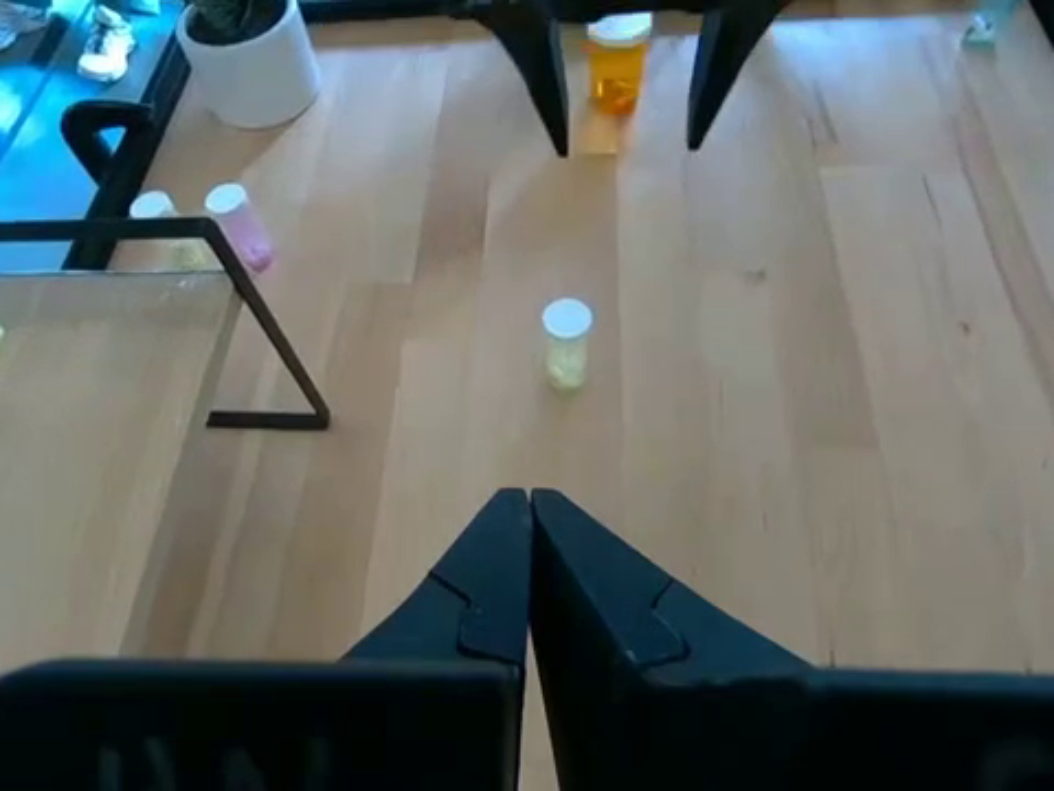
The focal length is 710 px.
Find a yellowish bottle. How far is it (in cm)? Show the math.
Pixel: (615, 53)
Opposite edges: (589, 64), (644, 64)
Size in the image = 644 - 589 = 55 px
Real size ~ 4.1 cm
Depth = focal length * real size / size in the image = 710 * 4.1 / 55 = 52.9 cm
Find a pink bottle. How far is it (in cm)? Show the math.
Pixel: (253, 240)
Opposite edges: (218, 188), (268, 265)
Size in the image = sqrt((268 - 218)**2 + (265 - 188)**2) = 92 px
Real size ~ 6.5 cm
Depth = focal length * real size / size in the image = 710 * 6.5 / 92 = 50.2 cm
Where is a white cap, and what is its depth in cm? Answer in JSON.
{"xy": [567, 310], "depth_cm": 39.1}
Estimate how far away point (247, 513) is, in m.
0.424
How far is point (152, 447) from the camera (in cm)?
28.1
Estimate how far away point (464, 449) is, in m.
0.428
